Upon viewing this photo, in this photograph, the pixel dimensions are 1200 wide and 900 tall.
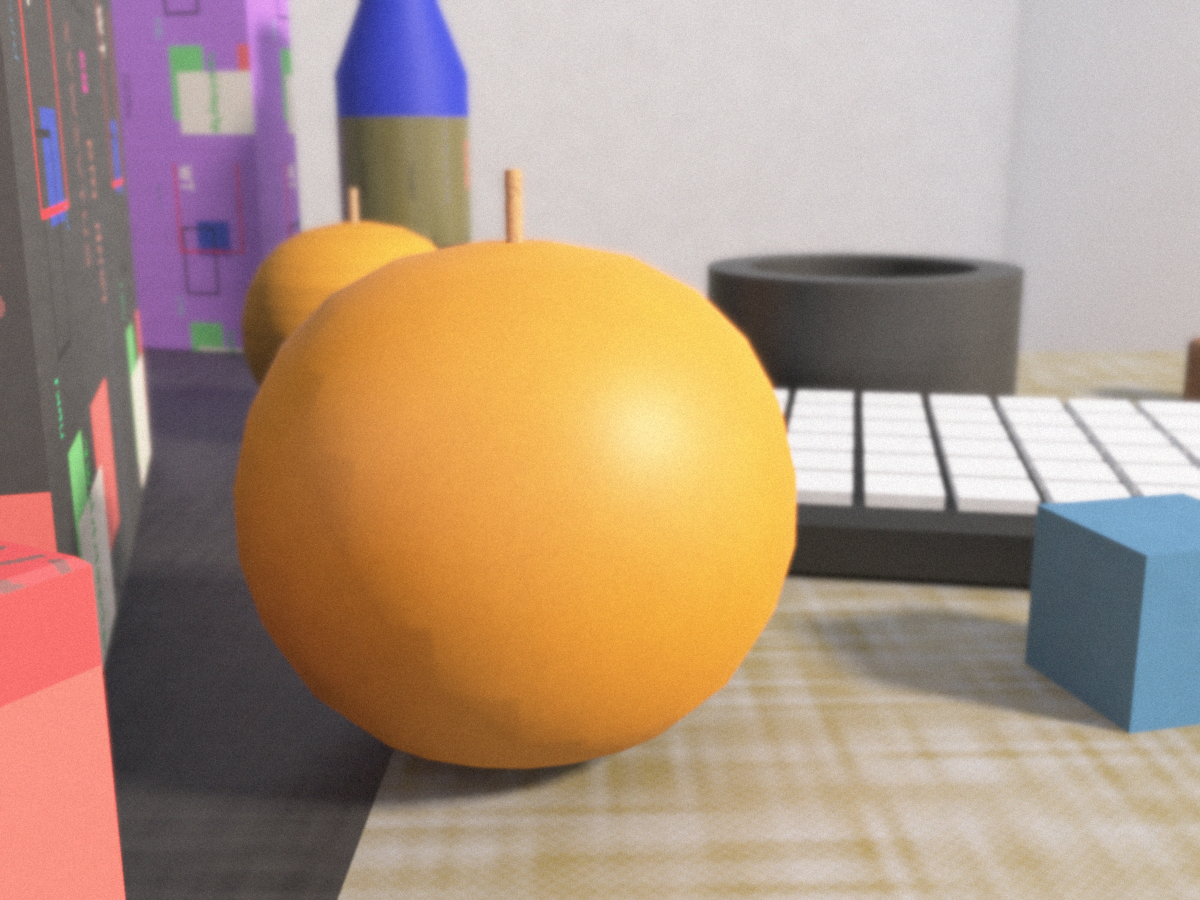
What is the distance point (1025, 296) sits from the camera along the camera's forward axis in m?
3.767

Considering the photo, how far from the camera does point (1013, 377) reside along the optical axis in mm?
417

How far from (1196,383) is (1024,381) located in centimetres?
6.6

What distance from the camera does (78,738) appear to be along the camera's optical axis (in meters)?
0.101

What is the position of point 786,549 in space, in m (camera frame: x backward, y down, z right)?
(-0.180, 0.014, 0.026)

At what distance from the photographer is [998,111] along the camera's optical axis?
3.732 metres

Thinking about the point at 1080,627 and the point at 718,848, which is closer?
the point at 718,848

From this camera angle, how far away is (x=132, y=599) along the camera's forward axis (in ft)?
0.854

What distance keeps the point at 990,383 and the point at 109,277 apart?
259 mm

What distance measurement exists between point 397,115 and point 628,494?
14.36 inches

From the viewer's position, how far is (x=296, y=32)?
3001mm

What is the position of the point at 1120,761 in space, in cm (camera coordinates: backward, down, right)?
(-19.2, 4.6, 7.7)

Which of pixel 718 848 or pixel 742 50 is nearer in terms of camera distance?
pixel 718 848

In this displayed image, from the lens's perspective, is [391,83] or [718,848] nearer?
[718,848]

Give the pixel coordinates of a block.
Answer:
(1120,607)

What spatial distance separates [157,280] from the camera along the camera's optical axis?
56.1cm

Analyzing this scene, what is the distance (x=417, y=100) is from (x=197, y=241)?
129 millimetres

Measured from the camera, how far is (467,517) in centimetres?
15.3
